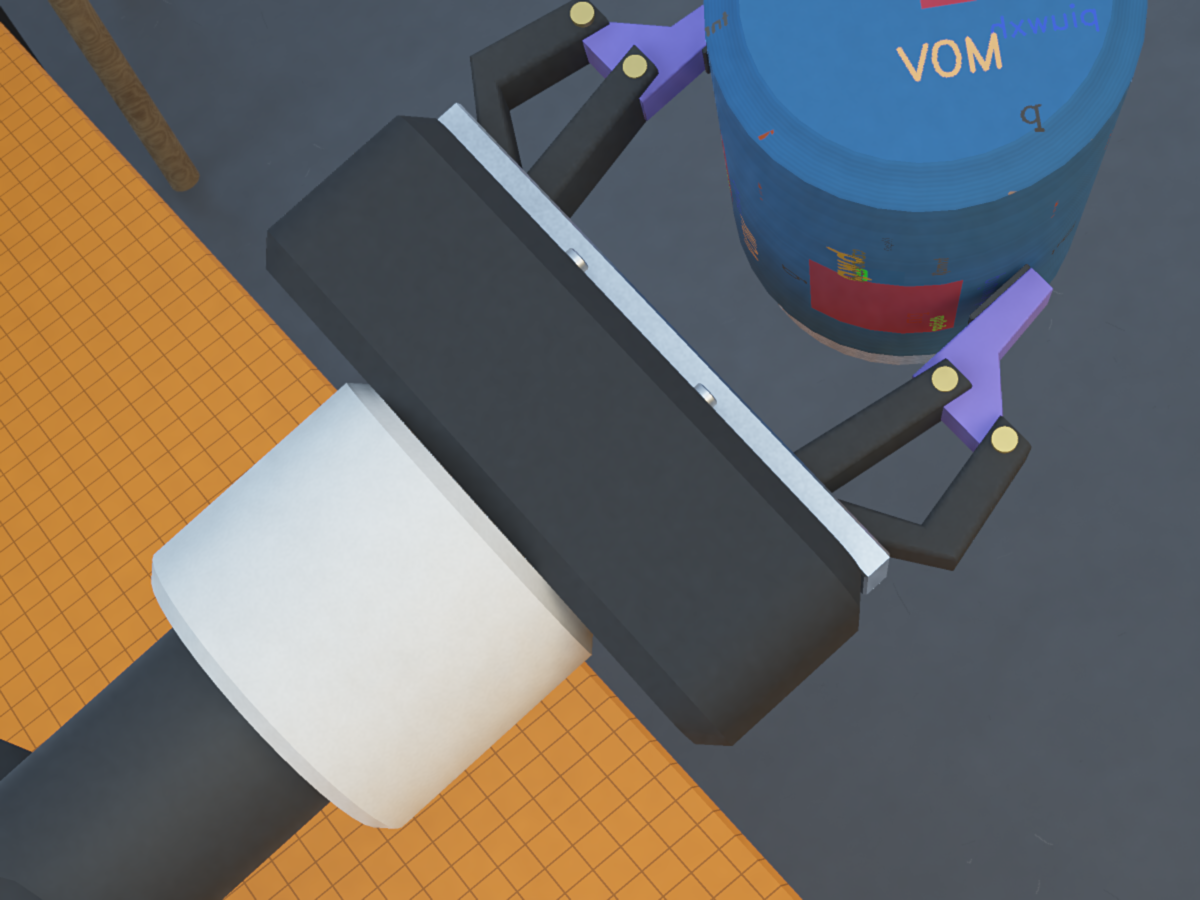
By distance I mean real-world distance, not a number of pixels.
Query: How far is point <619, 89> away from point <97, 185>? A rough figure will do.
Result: 45 cm
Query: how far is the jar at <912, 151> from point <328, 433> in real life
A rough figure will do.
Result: 11 cm
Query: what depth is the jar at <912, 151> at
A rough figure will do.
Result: 31 cm
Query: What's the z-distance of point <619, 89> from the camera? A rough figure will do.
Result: 37 cm
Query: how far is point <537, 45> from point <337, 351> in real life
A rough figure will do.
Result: 127 cm
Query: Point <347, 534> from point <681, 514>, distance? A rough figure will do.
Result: 6 cm
